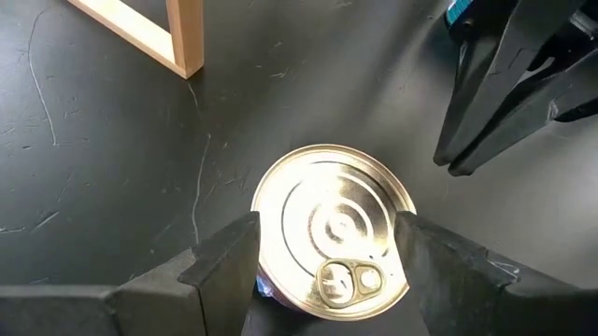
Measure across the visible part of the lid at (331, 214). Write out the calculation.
Real span ≈ 8.3 cm
Edges: (323, 317), (338, 145)
Span in the image = √((338 − 323)² + (317 − 145)²) = 173 px
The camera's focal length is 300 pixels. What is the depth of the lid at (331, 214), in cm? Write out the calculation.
Distance from the camera = focal length × real span ÷ span in the image = 300 × 8.3 ÷ 173 = 14.4 cm
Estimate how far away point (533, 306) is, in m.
0.050
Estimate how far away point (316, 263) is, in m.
0.136
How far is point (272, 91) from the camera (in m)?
0.223
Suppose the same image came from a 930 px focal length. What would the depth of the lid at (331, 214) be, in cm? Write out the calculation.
Distance from the camera = focal length × real span ÷ span in the image = 930 × 8.3 ÷ 173 = 44.6 cm
